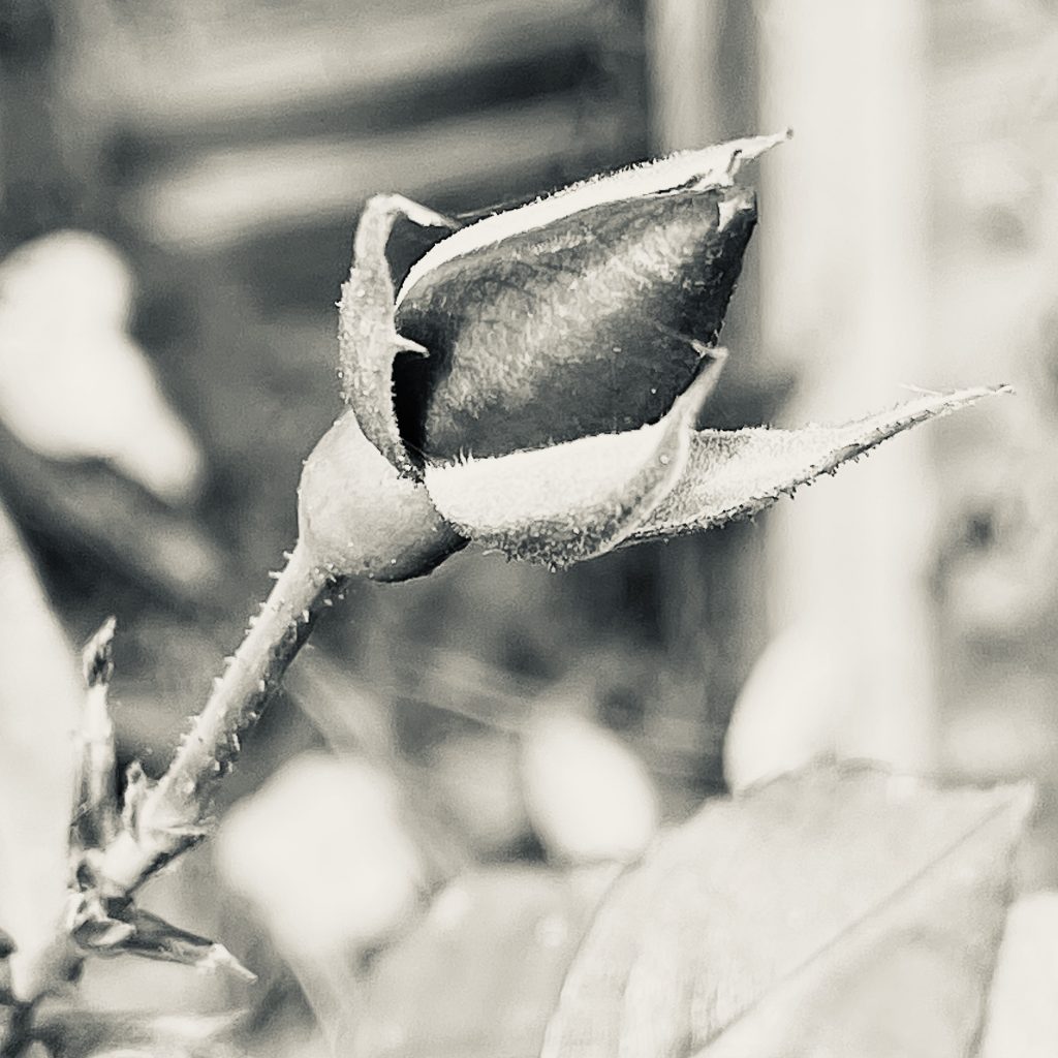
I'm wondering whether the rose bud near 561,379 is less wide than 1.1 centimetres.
No.

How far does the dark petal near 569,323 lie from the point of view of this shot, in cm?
13.9 centimetres.

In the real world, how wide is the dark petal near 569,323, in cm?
1.3 centimetres.

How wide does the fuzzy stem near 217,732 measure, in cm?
0.3 centimetres.

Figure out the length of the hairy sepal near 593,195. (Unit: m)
0.026 metres.

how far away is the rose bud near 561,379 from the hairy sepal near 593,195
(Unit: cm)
1.2 centimetres.

